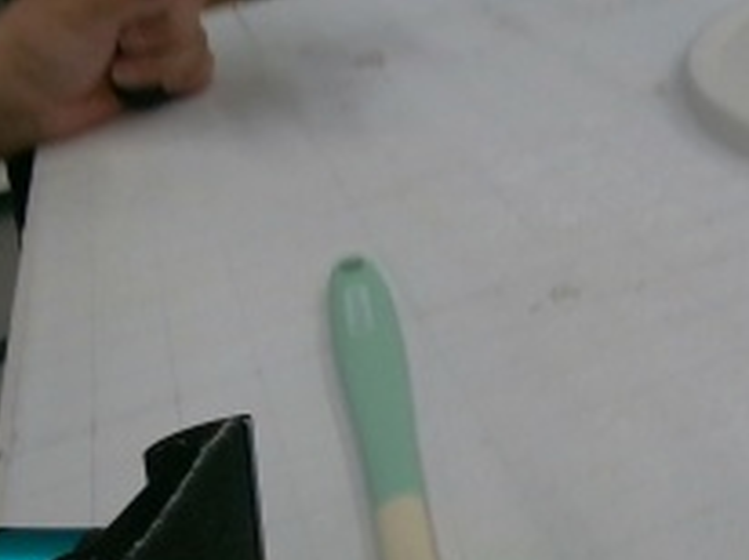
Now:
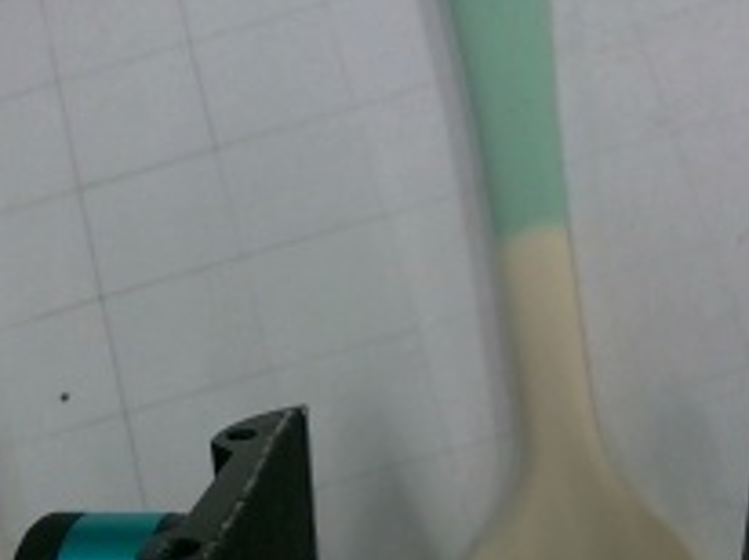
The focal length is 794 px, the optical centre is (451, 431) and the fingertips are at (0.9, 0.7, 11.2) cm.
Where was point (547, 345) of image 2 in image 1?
out of view
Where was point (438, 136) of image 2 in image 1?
[338, 465]
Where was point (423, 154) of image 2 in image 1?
[327, 476]
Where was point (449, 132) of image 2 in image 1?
[345, 462]
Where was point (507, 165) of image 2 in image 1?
[380, 468]
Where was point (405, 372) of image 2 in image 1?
out of view
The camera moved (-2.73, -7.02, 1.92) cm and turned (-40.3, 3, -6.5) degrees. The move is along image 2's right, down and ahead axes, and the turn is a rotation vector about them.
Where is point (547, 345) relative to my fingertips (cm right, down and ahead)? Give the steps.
In image 1: out of view, so can't triangulate
Estimated depth ≈ 12.0 cm
Right of the camera = (x - centre x) * depth / focal length = (547 - 451) * 12.0 / 794 = 1.5 cm
Down from the camera = (y - centre y) * depth / focal length = (345 - 431) * 12.0 / 794 = -1.3 cm
Offset = (right, down, depth) - fingertips = (1.5, -1.3, 12.0) - (0.9, 0.7, 11.2) = (0.6, -2.0, 0.8) cm
Would the fingertips close on that exact spot? maybe
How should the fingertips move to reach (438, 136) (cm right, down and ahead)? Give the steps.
In image 1: (338, 465)
Lens distortion: small
Corrected for the turn = (338, 465) rotated by (40.3, -3, 6.5) degrees = (291, -211)
Parallax in y = -211 - 136 = -347 px
Pixels from centre = -211 - 431 = -642 px
Depth = (focal length * move down - pixels from centre * move ahead) / parallax = (794 * (-7.02) - (-642) * 1.92) / (-347) = (-5573.88 - (-1232.64)) / (-347) = -4341.24 / (-347) = 12.5 cm
Right of the camera = (x - centre x) * depth / focal length = (438 - 451) * 12.5 / 794 = -0.2 cm
Down from the camera = (y - centre y) * depth / focal length = (136 - 431) * 12.5 / 794 = -4.6 cm
Offset = (right, down, depth) - fingertips = (-0.2, -4.6, 12.5) - (0.9, 0.7, 11.2) = (-1.1, -5.3, 1.3) cm
Would the fingertips close on that exact spot? no
